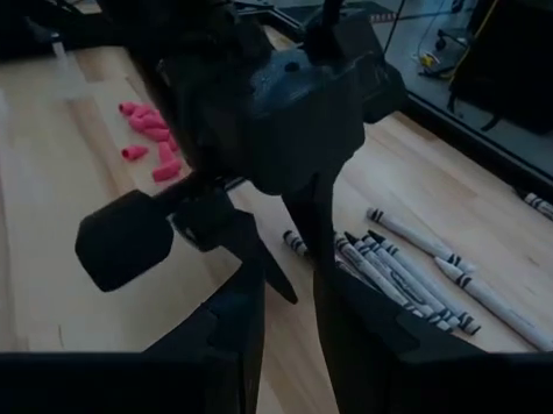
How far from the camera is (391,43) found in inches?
112.71

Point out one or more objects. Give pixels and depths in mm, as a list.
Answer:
- grey crayons [398,271]: 250 mm

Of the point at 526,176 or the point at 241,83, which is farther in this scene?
the point at 526,176

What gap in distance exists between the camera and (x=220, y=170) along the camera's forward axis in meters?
0.18

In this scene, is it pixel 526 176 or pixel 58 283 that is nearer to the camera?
pixel 58 283

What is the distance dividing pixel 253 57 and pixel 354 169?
0.635 feet

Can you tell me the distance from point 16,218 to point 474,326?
30.8cm

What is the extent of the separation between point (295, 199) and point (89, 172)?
7.30 inches

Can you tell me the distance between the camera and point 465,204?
0.32 m

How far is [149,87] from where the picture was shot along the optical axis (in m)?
0.17

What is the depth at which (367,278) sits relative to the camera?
0.25m

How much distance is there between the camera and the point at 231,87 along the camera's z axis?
148mm

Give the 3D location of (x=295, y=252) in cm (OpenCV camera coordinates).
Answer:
(1.2, 3.1, 26.1)

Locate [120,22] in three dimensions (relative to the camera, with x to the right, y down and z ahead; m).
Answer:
(-0.066, -0.078, 0.158)

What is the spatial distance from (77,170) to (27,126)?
9.3 cm

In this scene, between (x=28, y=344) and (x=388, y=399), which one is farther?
(x=28, y=344)

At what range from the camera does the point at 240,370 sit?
0.210 feet

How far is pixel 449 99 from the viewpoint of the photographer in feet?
7.08
